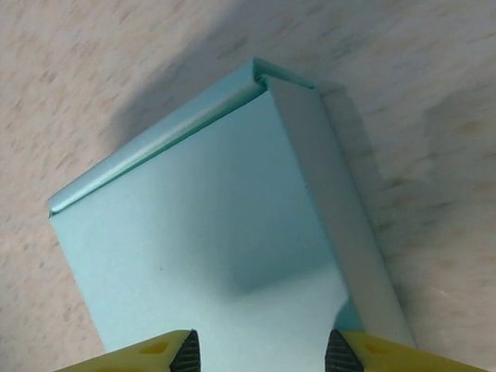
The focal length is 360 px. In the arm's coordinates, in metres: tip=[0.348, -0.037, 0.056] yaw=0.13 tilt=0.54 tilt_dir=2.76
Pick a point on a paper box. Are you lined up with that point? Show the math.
Paper box: pixel (231, 266)
Going straight down, the gripper lands at: (281, 330)
Error right in the image ≈ -0.016 m
Error up in the image ≈ 0.017 m
Image right, in the arm's axes = (cos(yaw), sin(yaw)) = (cos(0.13), sin(0.13)) = (0.992, 0.130)
Image up, in the arm's axes = (-sin(yaw), cos(yaw)) = (-0.130, 0.992)
Move = error right × image right + error up × image up = -0.016 × (0.992, 0.130) + 0.017 × (-0.130, 0.992) = (-0.018, 0.015) m
New position = tip + move = (0.348, -0.037) + (-0.018, 0.015) = (0.330, -0.022) m
Distance to move = √((-0.018)² + 0.015²) = 0.023 m
Lined up (within 0.02 m)? 0.023 ≥ 0.02, so no
